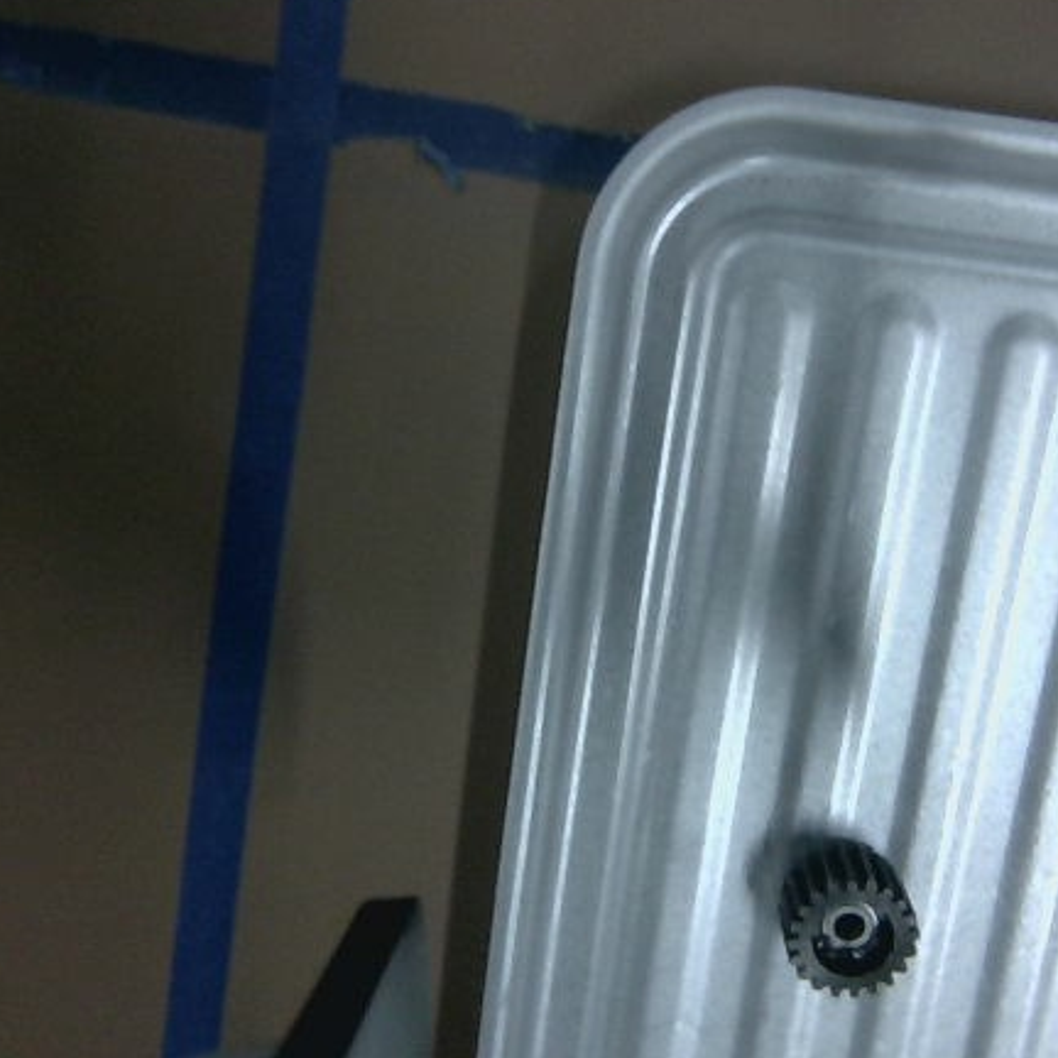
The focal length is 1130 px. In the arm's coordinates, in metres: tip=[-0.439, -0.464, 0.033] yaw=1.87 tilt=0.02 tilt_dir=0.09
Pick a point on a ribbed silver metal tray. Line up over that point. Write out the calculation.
Ribbed silver metal tray: at (620, 246)
Going straight down, the gripper lands at: (746, 851)
Error right in the image ≈ -0.018 m
Error up in the image ≈ 0.097 m
Image right, in the arm's axes = (cos(yaw), sin(yaw)) = (cos(1.87), sin(1.87)) = (-0.295, 0.956)
Image up, in the arm's axes = (-sin(yaw), cos(yaw)) = (-0.956, -0.295)
Move = error right × image right + error up × image up = -0.018 × (-0.295, 0.956) + 0.097 × (-0.956, -0.295) = (-0.087, -0.046) m
Target = tip + move = (-0.439, -0.464) + (-0.087, -0.046) = (-0.526, -0.510) m
Length of the move = √((-0.087)² + (-0.046)²) = 0.098 m
Lined up before the move (within 0.02 m)? 0.098 ≥ 0.02, so no
